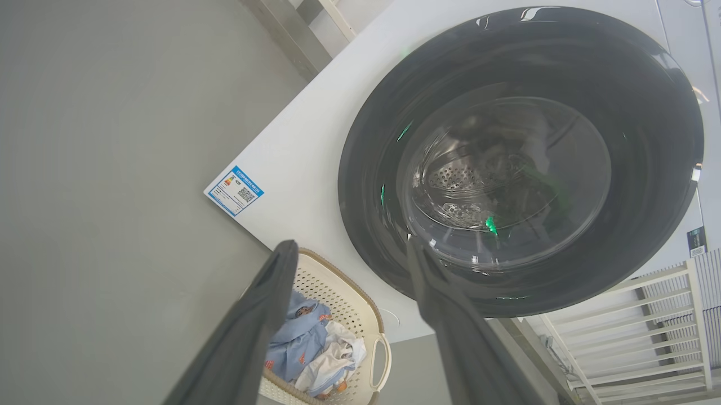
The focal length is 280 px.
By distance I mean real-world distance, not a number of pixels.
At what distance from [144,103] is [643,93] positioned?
77.8 centimetres

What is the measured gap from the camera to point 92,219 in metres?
0.40

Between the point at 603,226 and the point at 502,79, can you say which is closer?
the point at 502,79

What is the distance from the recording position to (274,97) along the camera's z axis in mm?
863

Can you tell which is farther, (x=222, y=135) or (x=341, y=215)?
(x=222, y=135)

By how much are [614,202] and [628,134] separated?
0.11 meters

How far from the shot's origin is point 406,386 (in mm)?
750

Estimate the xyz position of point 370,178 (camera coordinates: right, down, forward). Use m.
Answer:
(0.016, -0.024, 0.404)

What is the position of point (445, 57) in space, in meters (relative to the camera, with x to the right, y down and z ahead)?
(0.095, -0.154, 0.308)

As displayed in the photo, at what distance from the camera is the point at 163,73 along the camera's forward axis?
60.6 centimetres

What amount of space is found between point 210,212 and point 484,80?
522mm

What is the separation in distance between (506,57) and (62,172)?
0.62 m

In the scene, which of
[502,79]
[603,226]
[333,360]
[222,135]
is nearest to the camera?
[502,79]

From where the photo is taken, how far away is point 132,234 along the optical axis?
0.43m

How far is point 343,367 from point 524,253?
14.64 inches

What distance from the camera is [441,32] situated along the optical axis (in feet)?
1.05

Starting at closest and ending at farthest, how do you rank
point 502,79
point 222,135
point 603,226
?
point 502,79, point 603,226, point 222,135

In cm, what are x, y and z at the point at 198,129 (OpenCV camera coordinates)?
(-35.6, -14.6, 61.2)

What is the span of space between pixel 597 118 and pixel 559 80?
73mm

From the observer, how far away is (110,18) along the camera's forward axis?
55.9cm

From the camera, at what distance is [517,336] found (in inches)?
52.93

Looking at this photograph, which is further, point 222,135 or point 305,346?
point 222,135

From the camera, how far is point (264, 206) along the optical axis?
512mm
